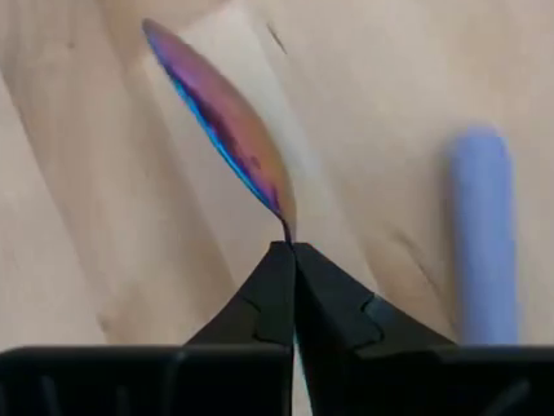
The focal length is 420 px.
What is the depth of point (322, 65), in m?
0.134
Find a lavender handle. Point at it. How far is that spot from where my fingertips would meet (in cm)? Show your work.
Where the fingertips would meet: pixel (298, 256), depth ≈ 10.9 cm
Lavender handle: pixel (481, 159), depth ≈ 12.1 cm
Ahead = object depth - fingertip depth = 12.1 - 10.9 = 1.2 cm
Right of the fingertips ≈ 5.4 cm
Down from the fingertips ≈ -2.6 cm
Straight-line distance = √(ahead² + right² + down²) = √(1.2² + 5.4² + (-2.6)²) = 6.1 cm
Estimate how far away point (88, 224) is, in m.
0.148
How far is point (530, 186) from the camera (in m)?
0.120
